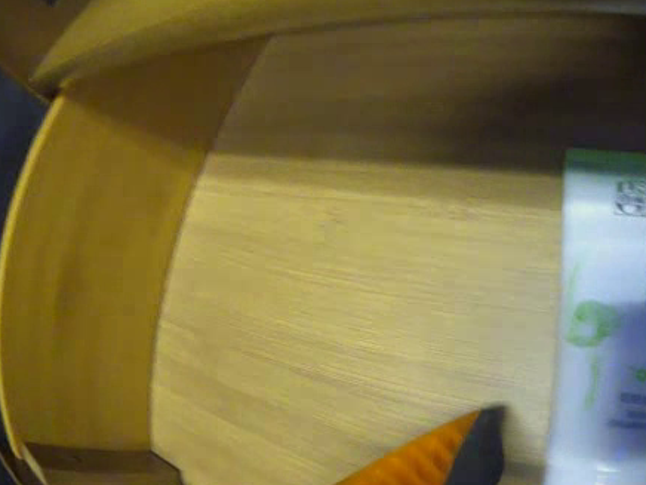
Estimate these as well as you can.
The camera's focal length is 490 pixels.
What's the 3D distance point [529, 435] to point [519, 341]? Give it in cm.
3.7 centimeters.
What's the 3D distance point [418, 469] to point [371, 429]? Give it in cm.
6.8 centimeters.
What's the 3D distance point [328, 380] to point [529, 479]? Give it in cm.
8.5 centimeters.
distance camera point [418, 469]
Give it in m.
0.106 meters.
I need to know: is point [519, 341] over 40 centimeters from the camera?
No.
